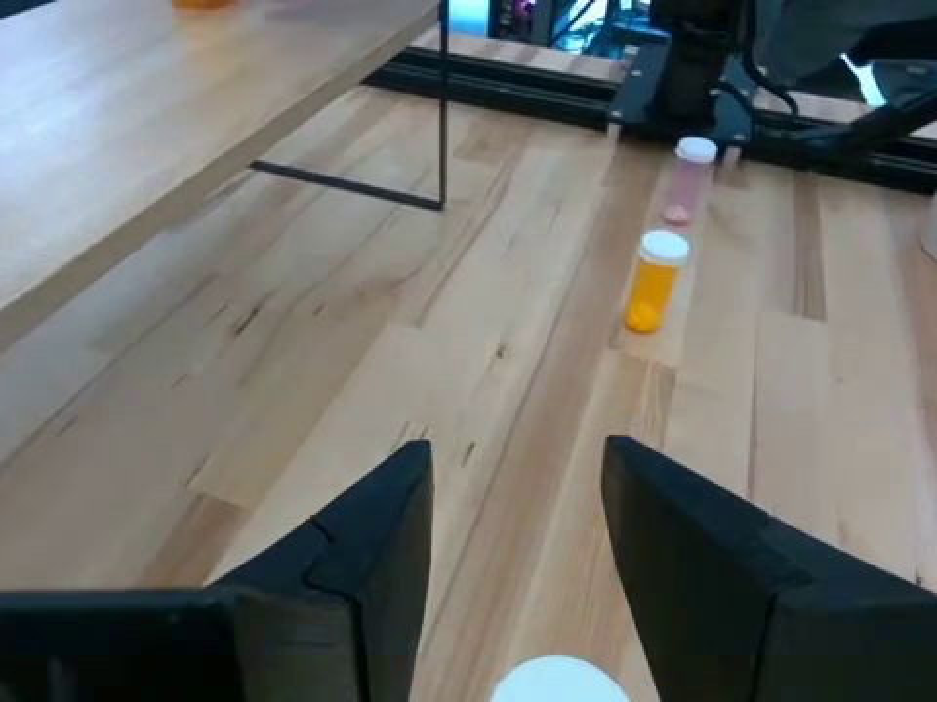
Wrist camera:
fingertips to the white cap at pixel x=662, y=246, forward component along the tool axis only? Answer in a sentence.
The approach-axis offset between the TCP and the white cap at pixel x=662, y=246 is 266 mm.
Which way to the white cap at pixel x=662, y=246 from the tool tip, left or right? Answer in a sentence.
To bring the tool in line with the white cap at pixel x=662, y=246, nudge it right.
